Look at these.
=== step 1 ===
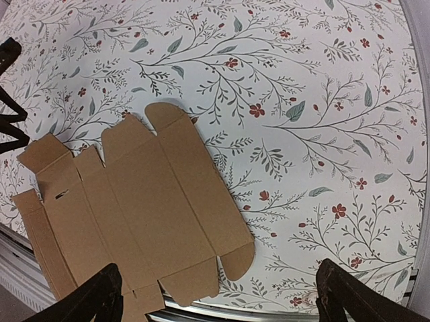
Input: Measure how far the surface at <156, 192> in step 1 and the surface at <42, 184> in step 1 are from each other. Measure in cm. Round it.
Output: Estimated: 21cm.
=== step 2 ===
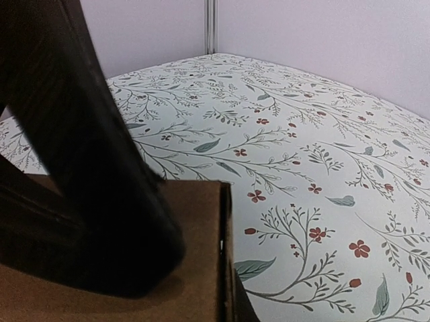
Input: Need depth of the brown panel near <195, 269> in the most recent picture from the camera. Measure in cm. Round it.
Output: It's about 4cm away.
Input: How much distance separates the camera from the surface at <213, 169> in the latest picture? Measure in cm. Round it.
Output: The camera is 21cm from the surface at <213, 169> in the latest picture.
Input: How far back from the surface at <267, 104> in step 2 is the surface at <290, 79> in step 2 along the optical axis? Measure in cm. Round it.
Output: Roughly 12cm farther from the camera.
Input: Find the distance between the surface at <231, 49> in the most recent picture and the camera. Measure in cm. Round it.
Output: The camera is 67cm from the surface at <231, 49> in the most recent picture.
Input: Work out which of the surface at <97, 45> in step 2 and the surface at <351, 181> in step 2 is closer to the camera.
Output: The surface at <351, 181> in step 2, I think.
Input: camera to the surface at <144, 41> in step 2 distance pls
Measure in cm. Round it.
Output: 55cm from the camera.
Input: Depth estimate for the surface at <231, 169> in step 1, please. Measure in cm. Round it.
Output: Roughly 28cm.
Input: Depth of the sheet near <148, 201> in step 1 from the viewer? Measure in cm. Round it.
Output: It's roughly 28cm from the lens.
